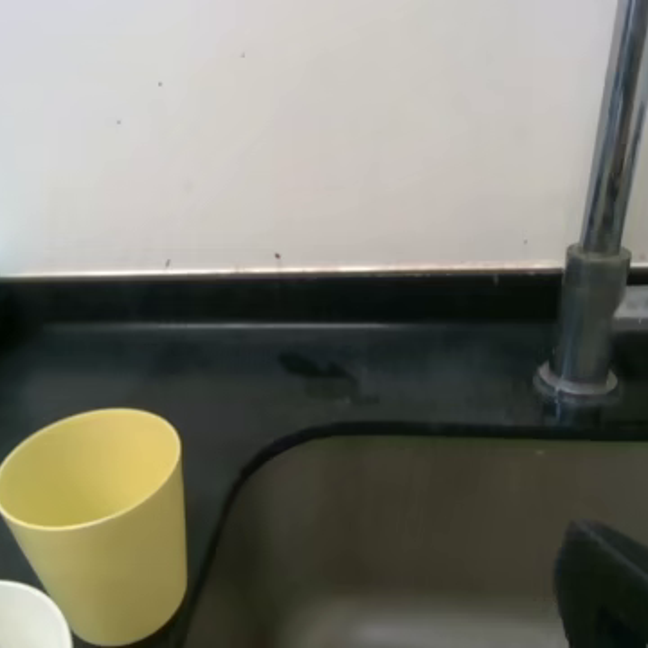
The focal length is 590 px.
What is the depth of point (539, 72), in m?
0.398
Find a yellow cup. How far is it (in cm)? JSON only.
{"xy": [87, 479], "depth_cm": 27.5}
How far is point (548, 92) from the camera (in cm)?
40.2
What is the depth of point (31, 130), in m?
0.485
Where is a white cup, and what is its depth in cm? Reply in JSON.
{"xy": [15, 618], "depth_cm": 24.1}
